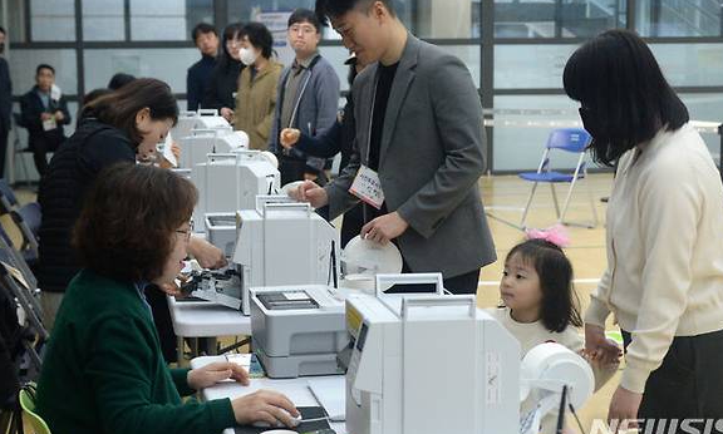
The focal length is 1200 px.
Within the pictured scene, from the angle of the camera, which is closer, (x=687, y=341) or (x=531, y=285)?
(x=687, y=341)

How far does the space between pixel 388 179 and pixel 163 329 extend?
1.46 meters

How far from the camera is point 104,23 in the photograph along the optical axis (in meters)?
12.1

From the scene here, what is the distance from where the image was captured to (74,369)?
203cm

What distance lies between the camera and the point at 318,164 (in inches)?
238

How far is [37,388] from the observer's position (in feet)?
7.04

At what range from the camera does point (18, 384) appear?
3036 millimetres

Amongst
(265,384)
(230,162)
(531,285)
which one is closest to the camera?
(265,384)

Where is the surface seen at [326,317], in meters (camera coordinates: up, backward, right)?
(-0.21, -2.52, -0.07)

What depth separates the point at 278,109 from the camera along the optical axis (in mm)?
6287

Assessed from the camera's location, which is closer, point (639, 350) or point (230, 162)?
point (639, 350)

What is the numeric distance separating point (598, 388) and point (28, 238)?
10.6 ft

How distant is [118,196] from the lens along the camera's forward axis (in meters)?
2.04

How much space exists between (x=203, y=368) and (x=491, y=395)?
73cm

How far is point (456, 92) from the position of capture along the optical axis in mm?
3212

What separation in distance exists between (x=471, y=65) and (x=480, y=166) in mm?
9661

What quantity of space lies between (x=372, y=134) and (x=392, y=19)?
0.34 metres

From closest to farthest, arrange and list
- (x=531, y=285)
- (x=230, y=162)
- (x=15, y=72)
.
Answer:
(x=531, y=285)
(x=230, y=162)
(x=15, y=72)

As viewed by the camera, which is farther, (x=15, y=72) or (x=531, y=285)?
(x=15, y=72)

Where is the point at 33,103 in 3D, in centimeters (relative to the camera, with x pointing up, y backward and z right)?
(107, -1127, -309)

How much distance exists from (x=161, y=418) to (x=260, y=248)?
1189 millimetres

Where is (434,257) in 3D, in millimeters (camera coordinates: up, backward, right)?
(-110, -3253, 198)

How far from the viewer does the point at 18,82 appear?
1204cm
